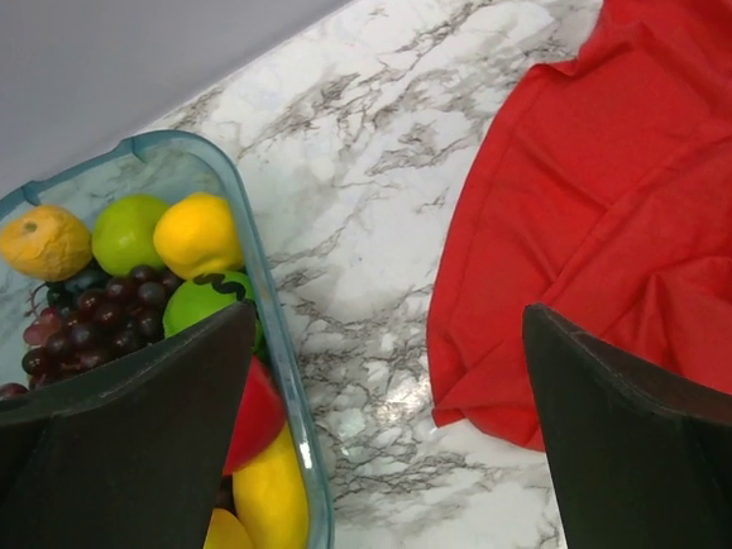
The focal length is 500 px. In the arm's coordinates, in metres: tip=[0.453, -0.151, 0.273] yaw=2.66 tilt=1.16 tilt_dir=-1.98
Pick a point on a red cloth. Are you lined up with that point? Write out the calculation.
Red cloth: pixel (636, 194)
Going straight down, the gripper lands at: (455, 363)
Gap right in the picture ~ 0.144 m
Gap up in the picture ~ 0.122 m
Picture right, in the arm's axes = (cos(yaw), sin(yaw)) = (cos(2.66), sin(2.66)) = (-0.886, 0.463)
Picture up, in the arm's axes = (-sin(yaw), cos(yaw)) = (-0.463, -0.886)
Move = gap right * picture right + gap up * picture up = 0.144 * (-0.886, 0.463) + 0.122 * (-0.463, -0.886) = (-0.184, -0.041) m
Goal = tip + move = (0.453, -0.151) + (-0.184, -0.041) = (0.269, -0.192) m
Length of the move = sqrt((-0.184)**2 + (-0.041)**2) = 0.189 m
Lined up (within 0.02 m)? 0.189 >= 0.02, so no
